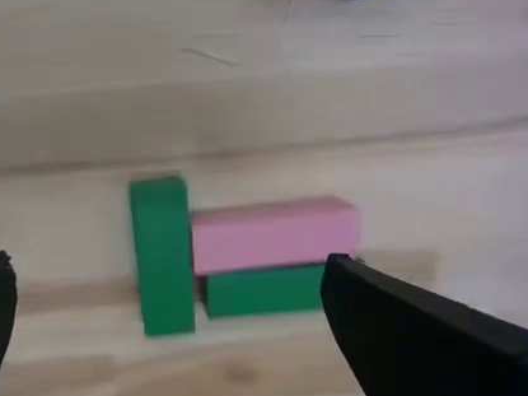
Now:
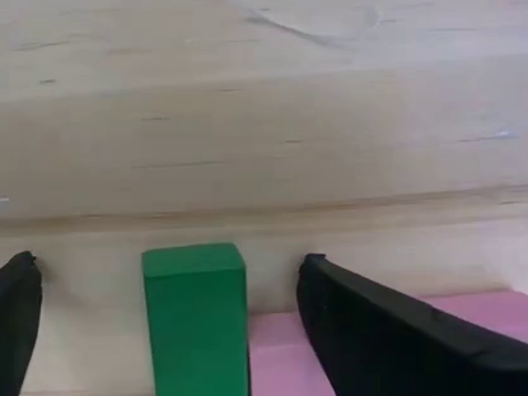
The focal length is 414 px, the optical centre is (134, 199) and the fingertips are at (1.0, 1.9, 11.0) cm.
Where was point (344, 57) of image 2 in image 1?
[235, 71]
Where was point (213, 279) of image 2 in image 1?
[169, 200]
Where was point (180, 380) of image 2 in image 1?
[152, 267]
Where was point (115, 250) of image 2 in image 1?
[112, 181]
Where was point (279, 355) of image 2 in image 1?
[210, 232]
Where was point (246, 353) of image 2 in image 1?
[189, 236]
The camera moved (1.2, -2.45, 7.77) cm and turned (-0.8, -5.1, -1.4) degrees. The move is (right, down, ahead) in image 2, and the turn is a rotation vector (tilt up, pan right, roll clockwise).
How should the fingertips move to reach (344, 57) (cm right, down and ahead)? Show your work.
In image 1: (235, 71)
Lens distortion: small
Corrected for the turn = (235, 71) rotated by (0.8, 5.1, 1.4) degrees = (279, 64)
Disparity in x = 279 − 344 = -65 px
Pixels from centre = 279 − 134 = 145 px
Depth = (focal length × move right − pixels from centre × move ahead) ÷ disparity = (414 × 1.2 − 145 × 7.77) ÷ (-65) = (496.8 − 1126.65) ÷ (-65) = -629.85 ÷ (-65) = 9.7 cm
Right of the camera = (x − centre x) × depth ÷ focal length = (344 − 134) × 9.7 ÷ 414 = 4.9 cm
Down from the camera = (y − centre y) × depth ÷ focal length = (57 − 199) × 9.7 ÷ 414 = -3.3 cm
Offset = (right, down, depth) − fingertips = (4.9, -3.3, 9.7) − (1.0, 1.9, 11.0) = (3.9, -5.2, -1.3) cm
Would the fingertips close on that exact spot? no
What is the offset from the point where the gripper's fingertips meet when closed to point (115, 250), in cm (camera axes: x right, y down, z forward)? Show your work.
In image 1: (112, 181)
Lens distortion: small
Corrected for the turn = (112, 181) rotated by (0.8, 5.1, 1.4) degrees = (149, 175)
Disparity in y = 175 − 250 = -75 px
Pixels from centre = 175 − 199 = -24 px
Depth = (focal length × move down − pixels from centre × move ahead) ÷ disparity = (414 × (-2.45) − (-24) × 7.77) ÷ (-75) = (-1014.3 − (-186.48)) ÷ (-75) = -827.82 ÷ (-75) = 11.0 cm
Right of the camera = (x − centre x) × depth ÷ focal length = (115 − 134) × 11.0 ÷ 414 = -0.5 cm
Down from the camera = (y − centre y) × depth ÷ focal length = (250 − 199) × 11.0 ÷ 414 = 1.4 cm
Offset = (right, down, depth) − fingertips = (-0.5, 1.4, 11.0) − (1.0, 1.9, 11.0) = (-1.5, -0.5, 0.0) cm
Would the fingertips close on that exact spot? yes
